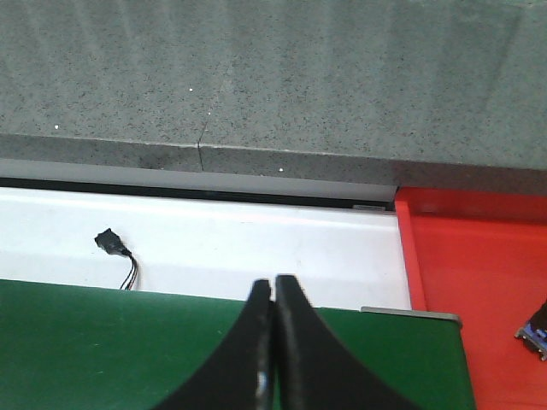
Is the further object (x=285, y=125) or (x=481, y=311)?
(x=285, y=125)

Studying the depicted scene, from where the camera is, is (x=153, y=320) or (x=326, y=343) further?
(x=153, y=320)

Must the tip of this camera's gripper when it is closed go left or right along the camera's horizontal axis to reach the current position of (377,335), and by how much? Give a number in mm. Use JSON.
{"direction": "right", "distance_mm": 77}

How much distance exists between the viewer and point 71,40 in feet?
2.066

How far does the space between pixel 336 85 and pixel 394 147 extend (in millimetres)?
135

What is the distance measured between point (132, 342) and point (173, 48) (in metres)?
0.438

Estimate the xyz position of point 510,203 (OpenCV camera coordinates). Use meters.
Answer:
(0.256, 0.008, 0.461)

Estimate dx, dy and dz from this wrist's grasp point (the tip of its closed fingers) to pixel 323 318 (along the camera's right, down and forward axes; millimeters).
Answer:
(37, 65, 217)

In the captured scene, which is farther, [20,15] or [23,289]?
[20,15]

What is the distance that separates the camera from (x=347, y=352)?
77 millimetres

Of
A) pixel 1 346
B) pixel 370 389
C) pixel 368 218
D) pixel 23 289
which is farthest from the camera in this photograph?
pixel 368 218

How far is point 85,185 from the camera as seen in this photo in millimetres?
542

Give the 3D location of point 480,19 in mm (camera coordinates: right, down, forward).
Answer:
(326, -282, 674)

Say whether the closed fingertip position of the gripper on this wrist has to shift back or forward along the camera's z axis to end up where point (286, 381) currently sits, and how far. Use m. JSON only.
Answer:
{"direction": "back", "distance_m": 0.034}

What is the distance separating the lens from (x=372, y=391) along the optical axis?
63 mm

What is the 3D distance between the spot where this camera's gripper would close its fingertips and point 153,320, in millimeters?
249

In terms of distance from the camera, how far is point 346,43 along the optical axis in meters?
0.618

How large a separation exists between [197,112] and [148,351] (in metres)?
0.281

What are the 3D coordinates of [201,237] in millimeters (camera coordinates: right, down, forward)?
(-87, 48, 483)

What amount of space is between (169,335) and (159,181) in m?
0.236

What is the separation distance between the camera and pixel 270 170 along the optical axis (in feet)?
1.522

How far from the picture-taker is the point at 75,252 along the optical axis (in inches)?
18.47

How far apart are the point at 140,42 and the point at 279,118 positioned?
0.931 feet

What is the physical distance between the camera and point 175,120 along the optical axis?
48.6 cm

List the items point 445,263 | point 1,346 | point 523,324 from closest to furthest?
point 1,346 → point 523,324 → point 445,263

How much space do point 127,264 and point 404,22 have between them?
0.547 m

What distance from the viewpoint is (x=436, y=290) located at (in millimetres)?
420
